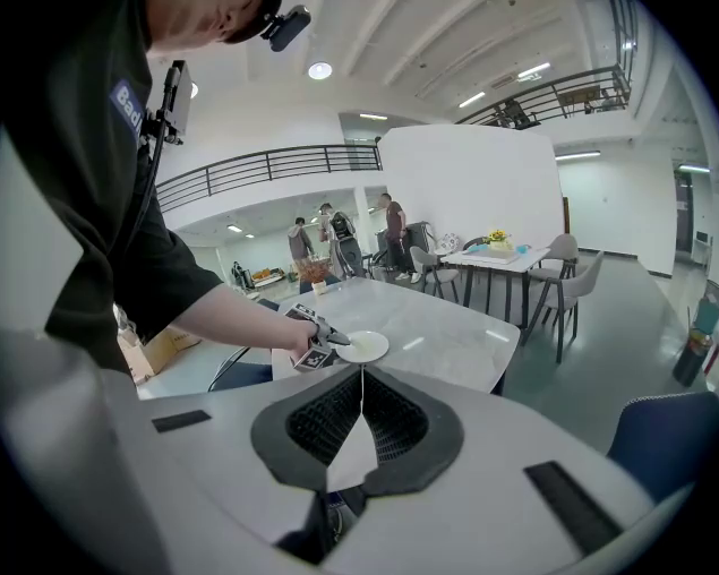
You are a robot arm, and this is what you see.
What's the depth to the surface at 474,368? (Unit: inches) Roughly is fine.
Roughly 12 inches from the viewpoint.

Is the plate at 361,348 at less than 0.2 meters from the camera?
Nope

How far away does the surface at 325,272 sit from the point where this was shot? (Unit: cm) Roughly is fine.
The depth is 106 centimeters.

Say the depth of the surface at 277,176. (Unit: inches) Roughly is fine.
It's roughly 134 inches from the lens.

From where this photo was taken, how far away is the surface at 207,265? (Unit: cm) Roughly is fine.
The camera is 479 centimeters from the surface at 207,265.

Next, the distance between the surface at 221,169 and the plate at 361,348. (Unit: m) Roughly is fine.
Somewhere around 4.87 meters.

